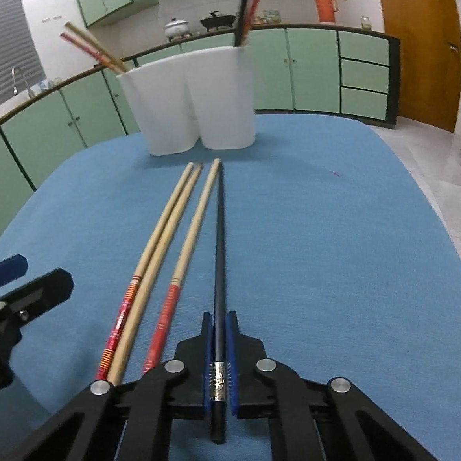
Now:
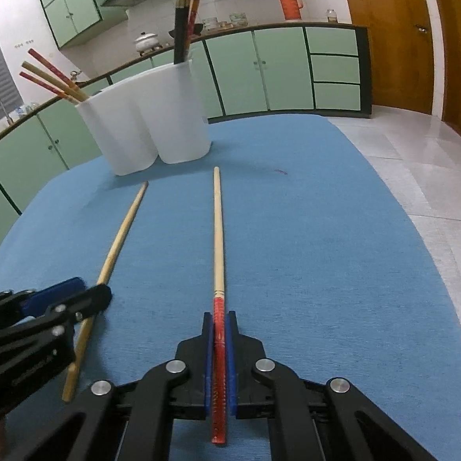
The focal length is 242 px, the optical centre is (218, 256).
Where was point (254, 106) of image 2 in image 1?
[279, 103]
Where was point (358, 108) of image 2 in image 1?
[383, 117]
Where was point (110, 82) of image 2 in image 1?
[139, 63]
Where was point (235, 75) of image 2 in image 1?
[263, 70]
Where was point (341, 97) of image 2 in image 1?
[368, 104]
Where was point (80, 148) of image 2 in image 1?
[100, 128]
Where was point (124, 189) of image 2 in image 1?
[159, 169]
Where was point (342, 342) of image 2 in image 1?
[395, 347]
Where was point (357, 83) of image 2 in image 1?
[385, 93]
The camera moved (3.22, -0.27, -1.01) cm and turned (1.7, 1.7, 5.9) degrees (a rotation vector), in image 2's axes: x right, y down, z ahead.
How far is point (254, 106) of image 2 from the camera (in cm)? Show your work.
In image 1: (279, 103)
Lens distortion: too large to triangulate
Depth: about 164.2 cm
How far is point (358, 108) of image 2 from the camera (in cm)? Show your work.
In image 1: (383, 117)
Lens distortion: too large to triangulate
Depth: about 137.6 cm
